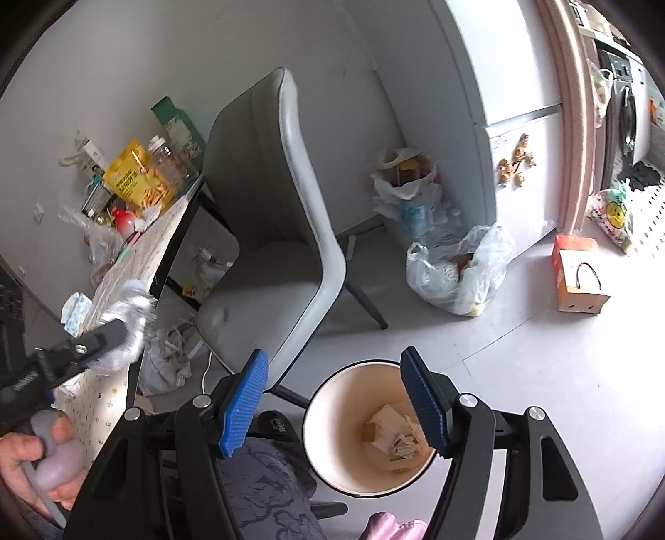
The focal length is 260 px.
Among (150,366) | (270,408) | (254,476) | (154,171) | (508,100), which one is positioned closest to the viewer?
(254,476)

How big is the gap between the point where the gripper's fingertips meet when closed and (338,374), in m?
0.336

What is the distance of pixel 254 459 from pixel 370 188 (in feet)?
3.596

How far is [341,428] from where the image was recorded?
1.604 feet

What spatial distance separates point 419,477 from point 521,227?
0.844 m

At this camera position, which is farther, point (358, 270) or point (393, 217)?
point (358, 270)

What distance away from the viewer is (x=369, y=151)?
97.0 centimetres

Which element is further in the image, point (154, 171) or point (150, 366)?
point (150, 366)

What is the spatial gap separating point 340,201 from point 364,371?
0.865 m

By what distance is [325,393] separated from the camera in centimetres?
44.5

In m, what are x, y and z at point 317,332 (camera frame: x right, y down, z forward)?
(-0.062, 0.196, 1.046)

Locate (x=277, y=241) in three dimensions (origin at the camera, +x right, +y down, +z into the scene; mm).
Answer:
(-170, -136, 778)

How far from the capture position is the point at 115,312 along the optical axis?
0.415ft

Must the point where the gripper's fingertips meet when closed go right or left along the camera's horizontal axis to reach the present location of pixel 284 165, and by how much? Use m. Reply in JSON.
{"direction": "left", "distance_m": 0.089}

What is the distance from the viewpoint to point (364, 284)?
1.100m

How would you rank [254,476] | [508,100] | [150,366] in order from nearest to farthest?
[254,476], [508,100], [150,366]

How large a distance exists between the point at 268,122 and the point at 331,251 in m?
0.333

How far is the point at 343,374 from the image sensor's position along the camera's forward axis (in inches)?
17.42

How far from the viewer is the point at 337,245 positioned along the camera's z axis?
57.5 centimetres

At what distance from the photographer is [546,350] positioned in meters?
0.588

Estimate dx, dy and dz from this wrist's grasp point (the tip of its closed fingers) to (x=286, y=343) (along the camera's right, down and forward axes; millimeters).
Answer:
(-96, 86, 389)

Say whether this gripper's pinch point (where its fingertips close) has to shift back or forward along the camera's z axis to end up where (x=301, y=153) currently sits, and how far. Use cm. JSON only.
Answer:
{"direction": "forward", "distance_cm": 28.6}

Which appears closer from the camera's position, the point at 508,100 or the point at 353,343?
the point at 508,100

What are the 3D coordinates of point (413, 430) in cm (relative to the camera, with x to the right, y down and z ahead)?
(18.6, 33.4, 49.7)

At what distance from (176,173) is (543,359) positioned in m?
1.357

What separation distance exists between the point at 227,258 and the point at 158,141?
72.6 cm

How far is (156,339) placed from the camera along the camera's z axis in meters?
1.258
